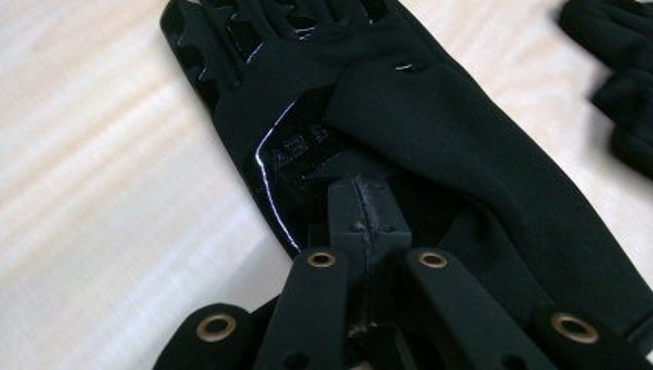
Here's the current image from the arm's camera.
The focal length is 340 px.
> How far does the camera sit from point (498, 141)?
I'd estimate 114 mm.
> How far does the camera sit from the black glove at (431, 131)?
I'd estimate 113 mm.
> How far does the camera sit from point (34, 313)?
I'd estimate 99 mm.
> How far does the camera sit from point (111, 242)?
I'd estimate 109 mm.
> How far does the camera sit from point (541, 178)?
I'd estimate 109 mm.
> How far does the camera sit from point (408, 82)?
I'd estimate 126 mm.
